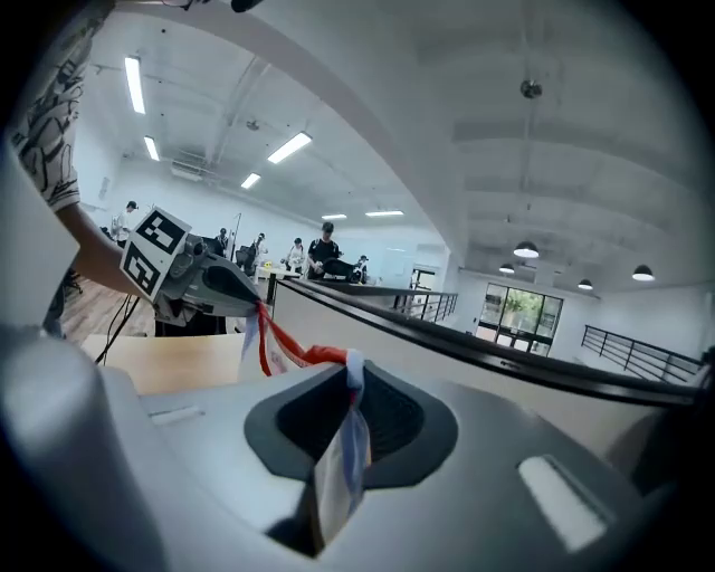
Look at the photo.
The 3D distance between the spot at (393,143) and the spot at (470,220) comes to 4.2 meters.
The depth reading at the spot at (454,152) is 2.3 meters.
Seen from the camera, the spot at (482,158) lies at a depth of 2.2 meters.
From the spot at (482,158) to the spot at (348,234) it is 4.5 meters.
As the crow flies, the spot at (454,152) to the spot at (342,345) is 3.4 meters.
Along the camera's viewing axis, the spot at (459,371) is 0.3 meters out.
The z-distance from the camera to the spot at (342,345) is 0.5 meters.
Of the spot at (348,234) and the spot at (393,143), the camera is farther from the spot at (348,234).
